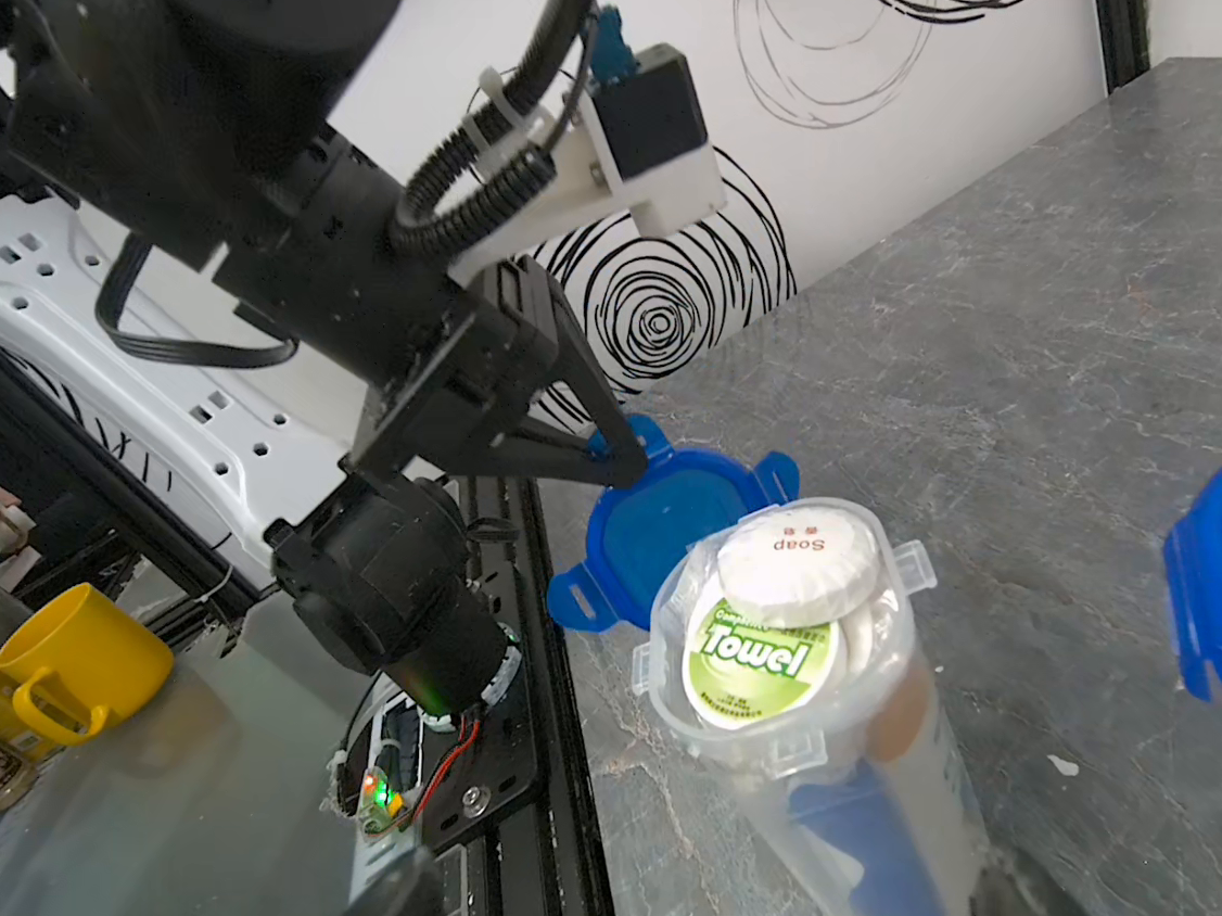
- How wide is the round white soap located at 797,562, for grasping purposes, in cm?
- About 4.5 centimeters
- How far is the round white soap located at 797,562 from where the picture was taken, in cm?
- About 19.9 centimeters
